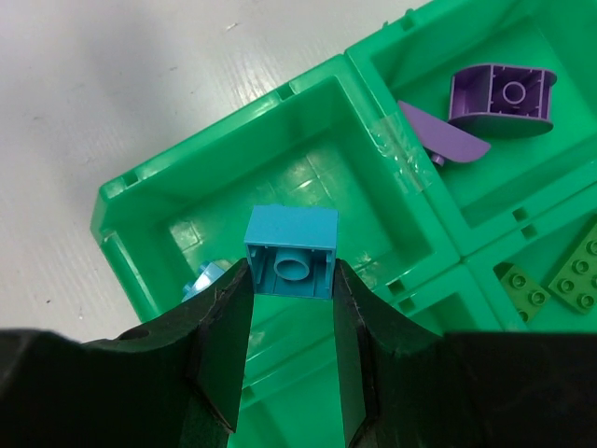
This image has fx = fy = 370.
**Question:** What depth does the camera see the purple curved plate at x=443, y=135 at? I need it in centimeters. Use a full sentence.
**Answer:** The range from the camera to the purple curved plate at x=443, y=135 is 22.4 centimeters.

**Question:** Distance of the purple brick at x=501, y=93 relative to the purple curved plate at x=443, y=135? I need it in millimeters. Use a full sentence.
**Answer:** From the purple curved plate at x=443, y=135 to the purple brick at x=501, y=93 it is 41 millimeters.

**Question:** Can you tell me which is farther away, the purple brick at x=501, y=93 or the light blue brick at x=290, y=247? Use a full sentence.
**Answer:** Of the purple brick at x=501, y=93 and the light blue brick at x=290, y=247, the more distant from the viewpoint is the purple brick.

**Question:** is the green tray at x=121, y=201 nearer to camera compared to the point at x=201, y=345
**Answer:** No

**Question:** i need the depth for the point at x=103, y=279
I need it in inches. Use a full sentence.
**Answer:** The camera is separated from the point at x=103, y=279 by 10.3 inches.

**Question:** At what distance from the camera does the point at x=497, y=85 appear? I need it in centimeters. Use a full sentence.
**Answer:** The point at x=497, y=85 is at a depth of 22.1 centimeters.

